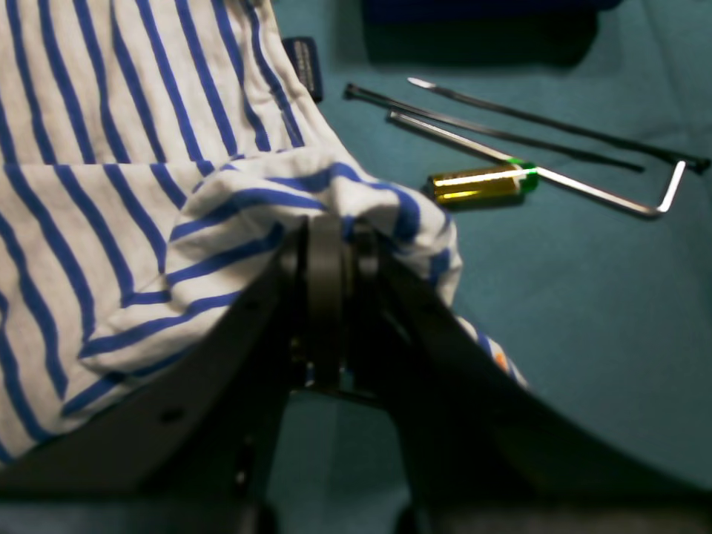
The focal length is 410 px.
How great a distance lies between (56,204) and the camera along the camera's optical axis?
0.18m

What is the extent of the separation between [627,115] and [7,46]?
12.23 inches

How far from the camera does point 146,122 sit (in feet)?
0.62

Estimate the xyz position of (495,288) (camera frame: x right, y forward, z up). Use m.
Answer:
(0.067, 0.199, -0.011)

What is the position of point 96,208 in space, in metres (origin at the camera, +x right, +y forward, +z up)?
(-0.119, 0.180, 0.027)

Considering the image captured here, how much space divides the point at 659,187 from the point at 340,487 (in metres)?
0.21

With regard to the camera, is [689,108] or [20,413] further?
[689,108]

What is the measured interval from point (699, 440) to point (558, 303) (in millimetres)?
94

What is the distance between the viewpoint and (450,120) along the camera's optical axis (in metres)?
0.20

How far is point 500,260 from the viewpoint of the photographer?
0.20 meters

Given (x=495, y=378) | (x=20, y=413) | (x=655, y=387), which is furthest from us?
(x=655, y=387)

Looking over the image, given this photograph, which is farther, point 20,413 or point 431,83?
point 431,83

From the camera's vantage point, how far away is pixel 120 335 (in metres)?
0.15

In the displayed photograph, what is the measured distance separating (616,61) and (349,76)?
13.9cm

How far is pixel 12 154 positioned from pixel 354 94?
165mm

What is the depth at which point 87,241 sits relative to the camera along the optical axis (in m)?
0.18

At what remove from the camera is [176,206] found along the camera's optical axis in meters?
0.18

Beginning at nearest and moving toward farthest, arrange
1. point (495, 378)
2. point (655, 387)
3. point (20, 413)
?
point (495, 378) < point (20, 413) < point (655, 387)

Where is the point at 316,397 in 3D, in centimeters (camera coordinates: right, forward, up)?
(-1.8, 18.5, -5.9)

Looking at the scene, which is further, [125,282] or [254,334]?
[125,282]

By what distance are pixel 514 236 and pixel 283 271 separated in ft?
0.47

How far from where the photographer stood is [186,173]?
0.18m

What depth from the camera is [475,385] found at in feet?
0.21
